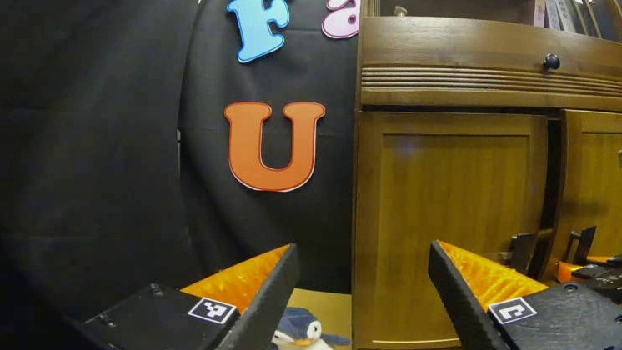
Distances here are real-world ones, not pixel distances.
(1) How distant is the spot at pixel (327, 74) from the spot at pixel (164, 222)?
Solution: 0.635m
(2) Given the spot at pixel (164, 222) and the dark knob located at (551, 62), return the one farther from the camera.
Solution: the spot at pixel (164, 222)
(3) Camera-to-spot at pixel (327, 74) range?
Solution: 0.669m
